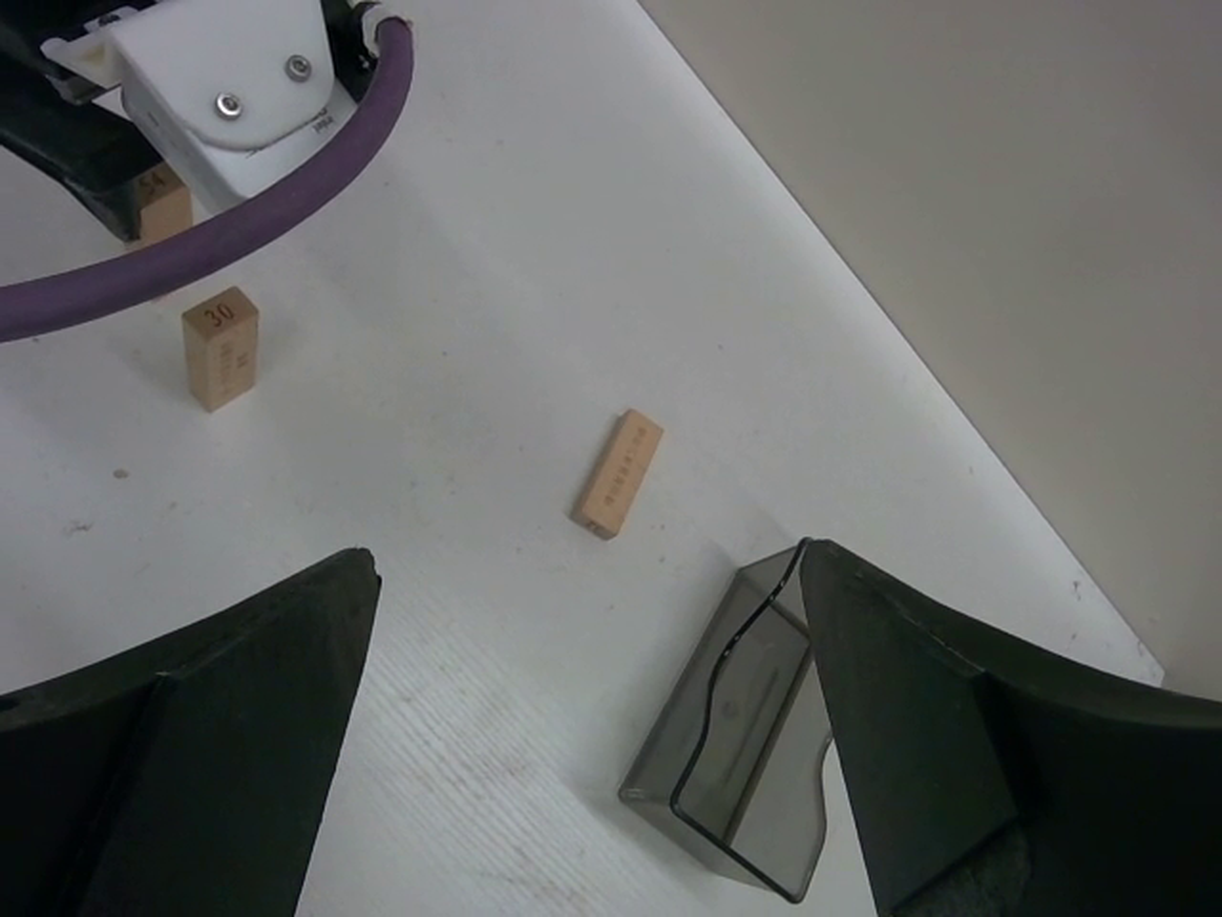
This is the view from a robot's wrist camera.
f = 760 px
* **true width of the wood block located at (608, 495) (cm):** 2.7
* **the wood block located at (608, 495) range from camera (cm):** 41.7
